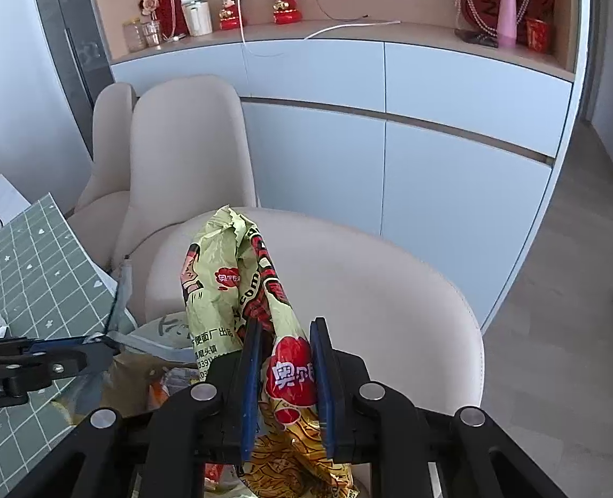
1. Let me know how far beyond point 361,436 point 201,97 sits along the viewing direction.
Roughly 0.722 meters.
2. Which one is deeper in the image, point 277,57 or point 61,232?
Point 277,57.
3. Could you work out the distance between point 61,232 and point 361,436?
Roughly 0.664 meters.
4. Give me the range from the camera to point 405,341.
Roughly 0.254 meters.
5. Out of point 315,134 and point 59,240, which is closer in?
Point 59,240.
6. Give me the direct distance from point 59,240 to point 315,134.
Roughly 0.689 meters.
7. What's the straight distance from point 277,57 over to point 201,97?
Roughly 0.229 meters.
